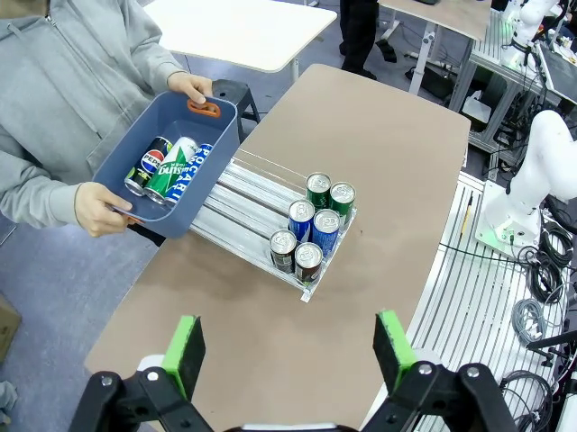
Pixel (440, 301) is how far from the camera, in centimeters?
around 79.7cm

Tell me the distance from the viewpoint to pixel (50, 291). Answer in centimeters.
around 159.8cm

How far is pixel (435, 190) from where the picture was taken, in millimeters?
around 810mm

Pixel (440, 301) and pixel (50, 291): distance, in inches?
around 81.3in

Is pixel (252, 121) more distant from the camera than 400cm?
no

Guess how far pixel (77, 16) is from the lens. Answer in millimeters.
around 479mm

